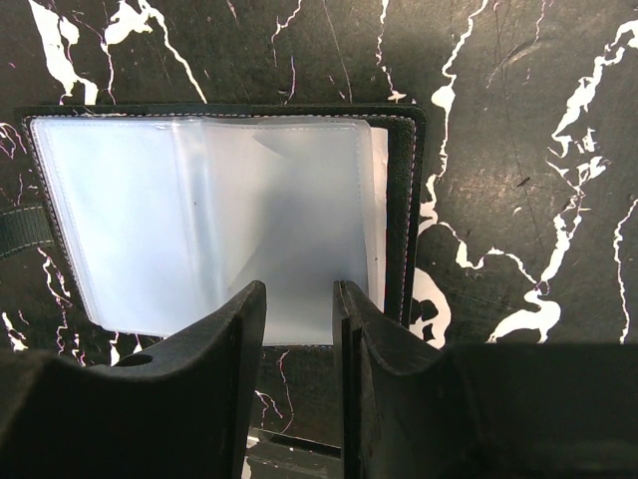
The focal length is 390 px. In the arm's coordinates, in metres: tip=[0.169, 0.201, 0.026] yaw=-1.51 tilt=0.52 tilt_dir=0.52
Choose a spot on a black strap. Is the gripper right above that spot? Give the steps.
Black strap: pixel (25, 229)
Going straight down, the gripper lands at: (306, 272)
Offset right in the image ≈ -0.128 m
Offset up in the image ≈ 0.010 m
Image right, in the arm's axes = (cos(yaw), sin(yaw)) = (cos(-1.51), sin(-1.51)) = (0.061, -0.998)
Image up, in the arm's axes = (-sin(yaw), cos(yaw)) = (0.998, 0.061)
Move = offset right × image right + offset up × image up = -0.128 × (0.061, -0.998) + 0.010 × (0.998, 0.061) = (0.002, 0.128) m
Goal = tip + move = (0.169, 0.201) + (0.002, 0.128) = (0.171, 0.329) m
Distance to move = √(0.002² + 0.128²) = 0.128 m
Lined up (within 0.02 m)? 0.128 ≥ 0.02, so no
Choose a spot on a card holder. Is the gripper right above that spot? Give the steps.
Card holder: pixel (182, 204)
Going straight down, the gripper lands at: (306, 272)
Offset right in the image ≈ -0.046 m
Offset up in the image ≈ 0.028 m
Image right, in the arm's axes = (cos(yaw), sin(yaw)) = (cos(-1.51), sin(-1.51)) = (0.061, -0.998)
Image up, in the arm's axes = (-sin(yaw), cos(yaw)) = (0.998, 0.061)
Move = offset right × image right + offset up × image up = -0.046 × (0.061, -0.998) + 0.028 × (0.998, 0.061) = (0.025, 0.048) m
Goal = tip + move = (0.169, 0.201) + (0.025, 0.048) = (0.194, 0.249) m
Distance to move = √(0.025² + 0.048²) = 0.054 m
Lined up (within 0.02 m)? 0.054 ≥ 0.02, so no
